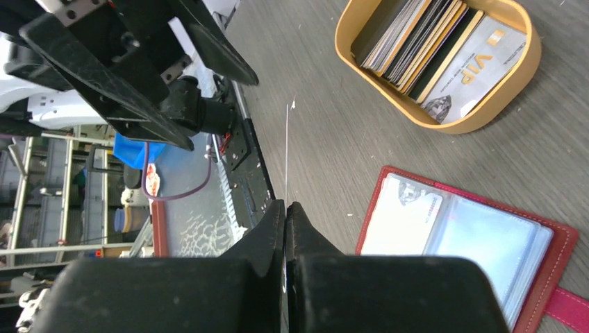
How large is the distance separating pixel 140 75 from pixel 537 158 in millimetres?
318

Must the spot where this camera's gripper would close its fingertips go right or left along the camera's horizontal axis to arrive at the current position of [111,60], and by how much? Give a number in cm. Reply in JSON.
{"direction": "left", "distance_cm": 14.0}

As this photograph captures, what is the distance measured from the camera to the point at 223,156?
594 millimetres

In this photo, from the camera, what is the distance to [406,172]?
296 millimetres

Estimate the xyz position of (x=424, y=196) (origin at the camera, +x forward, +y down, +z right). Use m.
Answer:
(0.273, 0.024, 0.122)

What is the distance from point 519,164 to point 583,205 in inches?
1.76

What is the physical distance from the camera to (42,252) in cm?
313.2

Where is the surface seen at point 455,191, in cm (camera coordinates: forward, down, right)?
(25.8, 1.8, 14.2)

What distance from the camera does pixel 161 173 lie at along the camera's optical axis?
90.3cm

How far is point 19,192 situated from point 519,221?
4.327m

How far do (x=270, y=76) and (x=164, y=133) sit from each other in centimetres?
31.2

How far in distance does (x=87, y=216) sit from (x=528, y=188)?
13.327ft

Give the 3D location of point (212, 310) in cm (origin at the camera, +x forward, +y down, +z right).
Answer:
(3.0, 1.4, -0.8)

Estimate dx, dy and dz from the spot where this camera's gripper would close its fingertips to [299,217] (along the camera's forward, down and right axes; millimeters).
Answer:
(-34, 0, 6)

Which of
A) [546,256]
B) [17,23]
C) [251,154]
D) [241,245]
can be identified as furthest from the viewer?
[251,154]

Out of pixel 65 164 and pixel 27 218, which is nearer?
pixel 27 218

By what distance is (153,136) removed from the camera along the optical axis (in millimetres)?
243

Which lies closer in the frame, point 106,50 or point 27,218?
point 106,50

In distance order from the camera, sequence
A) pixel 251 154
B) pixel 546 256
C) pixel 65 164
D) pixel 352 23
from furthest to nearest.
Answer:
pixel 65 164
pixel 251 154
pixel 352 23
pixel 546 256

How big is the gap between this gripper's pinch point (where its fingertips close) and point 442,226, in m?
0.175

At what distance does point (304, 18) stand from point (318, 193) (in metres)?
0.265

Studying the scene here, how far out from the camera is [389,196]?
0.298 m

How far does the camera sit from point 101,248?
10.939 ft

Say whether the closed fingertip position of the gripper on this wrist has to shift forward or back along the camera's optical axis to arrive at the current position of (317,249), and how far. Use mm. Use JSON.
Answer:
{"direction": "back", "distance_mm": 65}

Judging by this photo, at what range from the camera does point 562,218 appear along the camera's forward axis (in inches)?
8.05

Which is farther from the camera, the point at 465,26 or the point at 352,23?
the point at 352,23

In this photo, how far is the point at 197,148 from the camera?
707mm
